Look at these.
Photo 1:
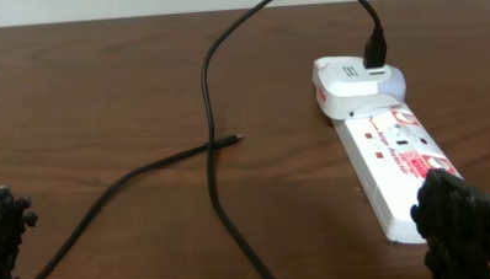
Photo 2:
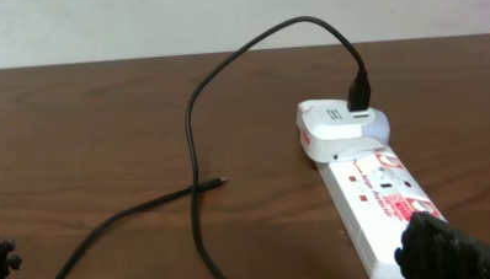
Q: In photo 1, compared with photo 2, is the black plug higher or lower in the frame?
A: Higher
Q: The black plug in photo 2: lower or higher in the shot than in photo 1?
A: Lower
